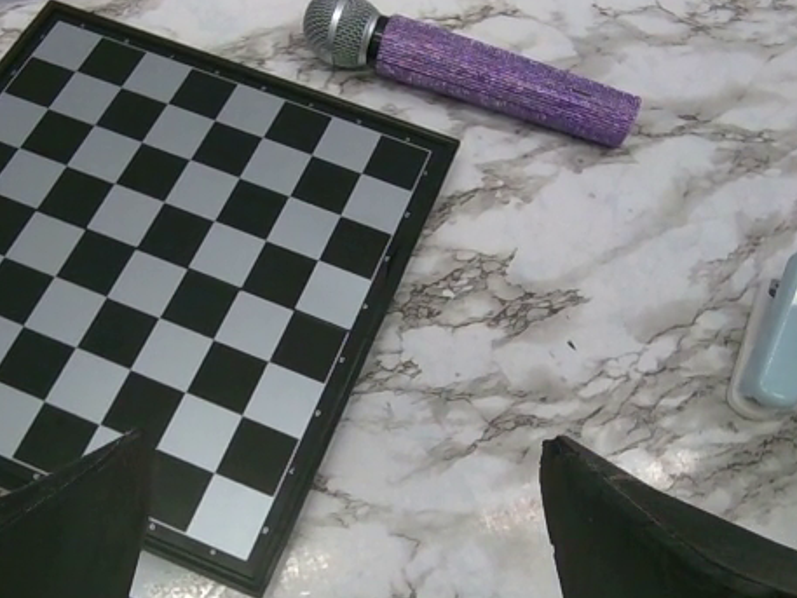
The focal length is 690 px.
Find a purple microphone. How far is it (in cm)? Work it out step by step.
Position in the image: (483, 67)
Endpoints: (303, 15), (627, 135)
Apparent size = √((627 - 303)² + (135 - 15)²) = 346 px
True size ≈ 23.8 cm
Depth = focal length · true size / apparent size = 690 · 23.8 / 346 = 47.5 cm
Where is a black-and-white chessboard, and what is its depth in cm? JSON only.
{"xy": [128, 272], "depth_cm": 41.6}
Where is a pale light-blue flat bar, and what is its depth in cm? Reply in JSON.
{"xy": [789, 332], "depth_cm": 39.6}
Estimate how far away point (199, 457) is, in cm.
37.8
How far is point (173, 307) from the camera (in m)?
0.409
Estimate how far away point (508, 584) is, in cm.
38.1
